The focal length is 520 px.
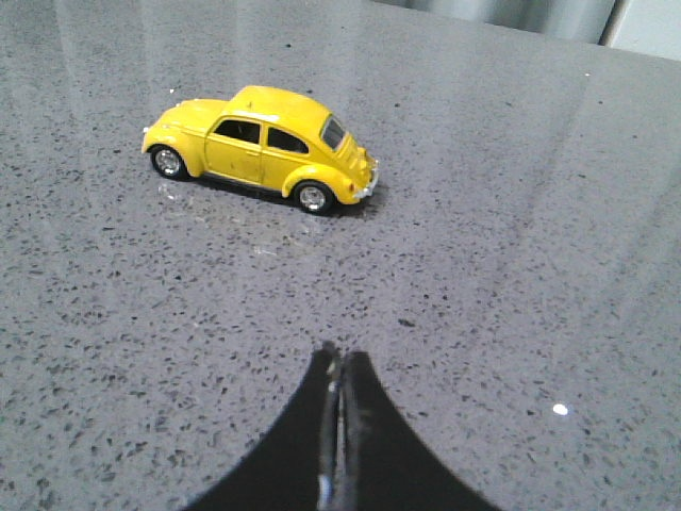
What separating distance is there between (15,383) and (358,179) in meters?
0.150

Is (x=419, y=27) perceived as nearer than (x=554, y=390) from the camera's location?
No

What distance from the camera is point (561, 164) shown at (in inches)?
12.64

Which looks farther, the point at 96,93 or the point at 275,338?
the point at 96,93

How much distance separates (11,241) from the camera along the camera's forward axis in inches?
7.86

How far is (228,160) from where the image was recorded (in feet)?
0.773

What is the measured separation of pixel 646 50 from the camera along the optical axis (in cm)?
56.7

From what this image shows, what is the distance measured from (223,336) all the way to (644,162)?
29.7cm

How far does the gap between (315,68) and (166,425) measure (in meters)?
0.308

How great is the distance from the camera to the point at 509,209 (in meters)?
0.270

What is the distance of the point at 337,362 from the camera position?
106 millimetres

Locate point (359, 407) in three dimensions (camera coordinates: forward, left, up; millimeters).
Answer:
(87, -2, -27)

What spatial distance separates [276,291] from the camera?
198 mm

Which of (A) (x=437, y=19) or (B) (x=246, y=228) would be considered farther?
(A) (x=437, y=19)

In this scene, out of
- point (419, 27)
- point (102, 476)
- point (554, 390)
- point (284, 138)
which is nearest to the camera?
point (102, 476)

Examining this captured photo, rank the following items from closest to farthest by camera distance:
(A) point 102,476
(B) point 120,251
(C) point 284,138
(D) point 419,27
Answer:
(A) point 102,476 < (B) point 120,251 < (C) point 284,138 < (D) point 419,27

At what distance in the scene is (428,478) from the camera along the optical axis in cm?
6.7

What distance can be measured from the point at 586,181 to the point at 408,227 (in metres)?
0.132

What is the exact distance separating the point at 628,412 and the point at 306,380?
13.2 cm

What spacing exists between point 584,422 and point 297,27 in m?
0.413

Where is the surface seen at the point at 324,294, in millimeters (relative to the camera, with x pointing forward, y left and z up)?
(200, 8, -19)

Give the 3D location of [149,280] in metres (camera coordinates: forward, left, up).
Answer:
(0.193, 0.072, -0.013)

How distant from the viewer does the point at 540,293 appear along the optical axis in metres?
0.219
